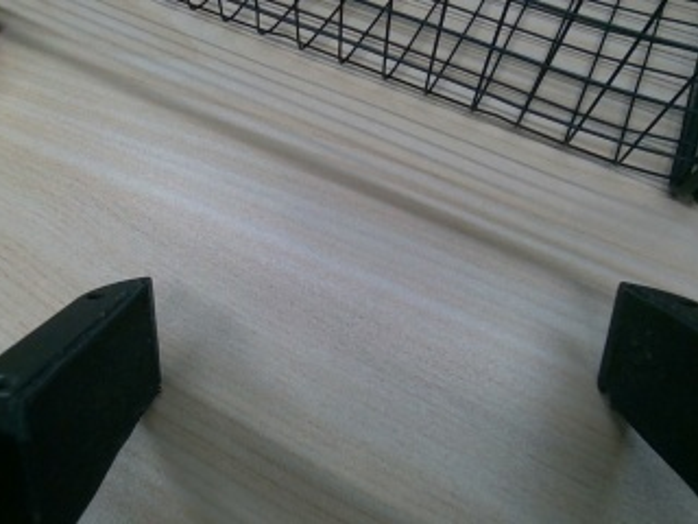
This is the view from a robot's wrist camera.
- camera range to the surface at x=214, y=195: 4.6 in
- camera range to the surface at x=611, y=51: 5.7 in
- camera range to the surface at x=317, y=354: 3.9 in
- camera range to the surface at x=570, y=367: 3.9 in
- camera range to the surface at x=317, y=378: 3.8 in
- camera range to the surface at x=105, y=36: 5.6 in
